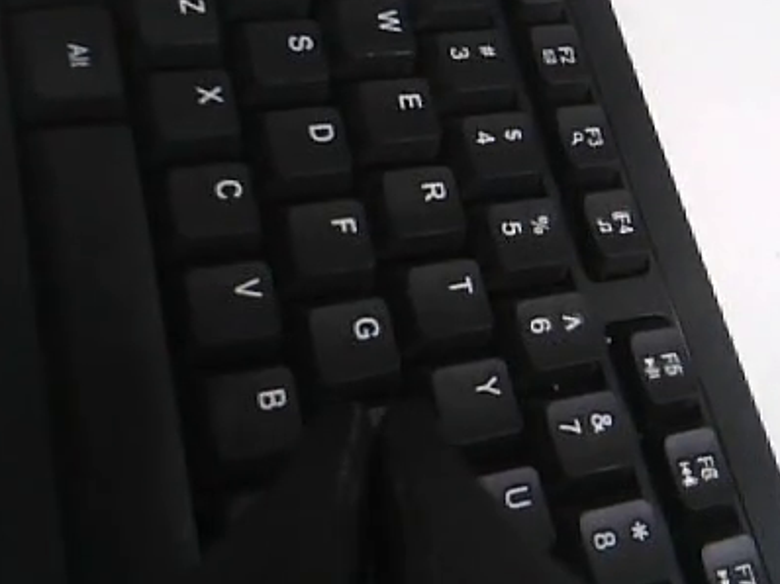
In end-effector terms, how much left/right and up/down until the tool tip points at the keyboard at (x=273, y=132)? I need it in cm. Answer: 1.7 cm to the left and 3.2 cm up
Is the keyboard beyond where the jaws end up after a 14 cm advance along their pointing direction? Yes or no? Answer: no
